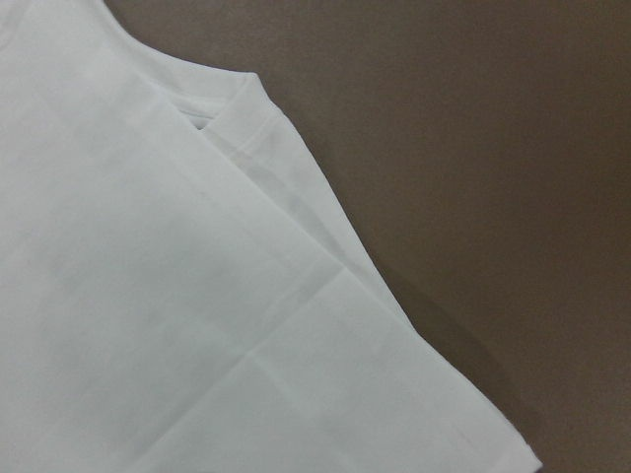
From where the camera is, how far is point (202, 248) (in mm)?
235

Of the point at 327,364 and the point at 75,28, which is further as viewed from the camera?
the point at 75,28

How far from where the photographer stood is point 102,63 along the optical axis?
9.85 inches

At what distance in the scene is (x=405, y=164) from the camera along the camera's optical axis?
23.2cm

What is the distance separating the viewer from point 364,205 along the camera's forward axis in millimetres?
232

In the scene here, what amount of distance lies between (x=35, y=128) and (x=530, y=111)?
265mm

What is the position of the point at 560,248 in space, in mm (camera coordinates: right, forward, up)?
(117, 220, -7)

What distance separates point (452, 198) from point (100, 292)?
188mm

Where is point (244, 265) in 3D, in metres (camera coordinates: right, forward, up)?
(-0.037, 0.232, -0.016)

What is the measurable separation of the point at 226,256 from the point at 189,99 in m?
0.09

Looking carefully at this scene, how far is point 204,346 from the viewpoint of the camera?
0.750 feet

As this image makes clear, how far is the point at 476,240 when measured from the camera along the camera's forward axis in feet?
0.73

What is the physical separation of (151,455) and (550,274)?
213 mm

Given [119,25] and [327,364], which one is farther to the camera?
[119,25]

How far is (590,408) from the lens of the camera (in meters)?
0.21

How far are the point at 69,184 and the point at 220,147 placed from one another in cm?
8.5

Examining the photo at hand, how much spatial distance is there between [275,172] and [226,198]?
0.03 m

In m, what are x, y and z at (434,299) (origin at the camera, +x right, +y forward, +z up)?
(0.057, 0.223, -0.031)

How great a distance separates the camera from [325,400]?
0.717ft

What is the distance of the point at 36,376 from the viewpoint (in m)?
0.24
